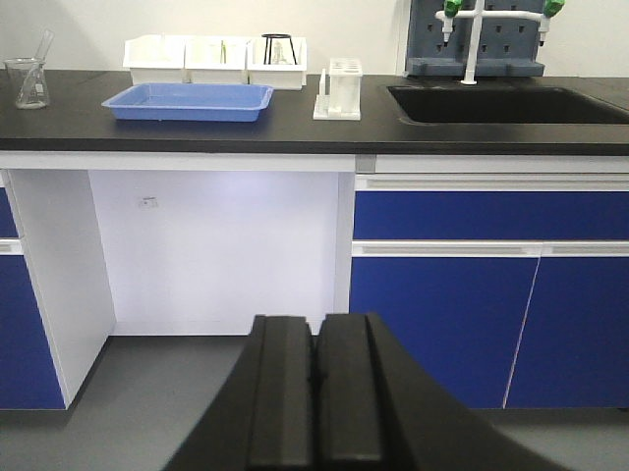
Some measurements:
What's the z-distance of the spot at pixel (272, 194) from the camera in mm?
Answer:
1332 mm
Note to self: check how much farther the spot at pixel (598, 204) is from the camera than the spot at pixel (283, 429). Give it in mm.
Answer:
897 mm
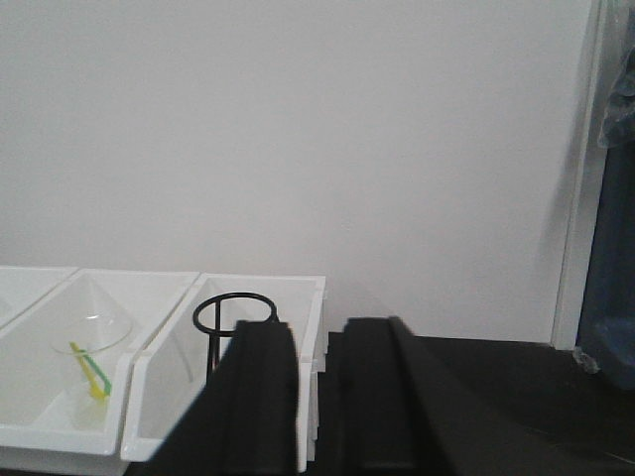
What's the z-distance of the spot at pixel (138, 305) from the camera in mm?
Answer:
628 mm
